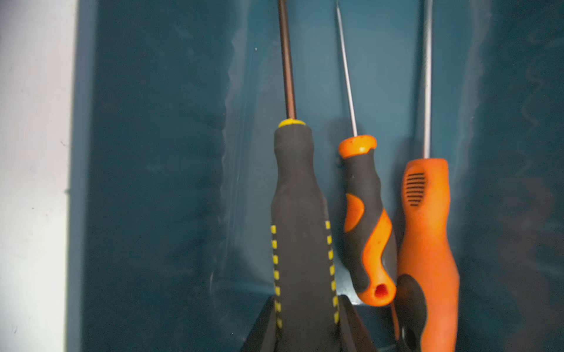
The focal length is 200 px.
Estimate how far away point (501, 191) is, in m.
0.096
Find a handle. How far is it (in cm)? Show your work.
Pixel: (371, 252)
Opposite edges: (345, 222), (389, 220)
Span in the image = sqrt((389 - 345)^2 + (222 - 220)^2) = 44 px
Physical span ≈ 2.1 cm
Depth = focal length * physical span / span in the image = 200 * 2.1 / 44 = 9.5 cm
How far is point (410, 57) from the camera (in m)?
0.111
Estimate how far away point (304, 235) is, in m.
0.077
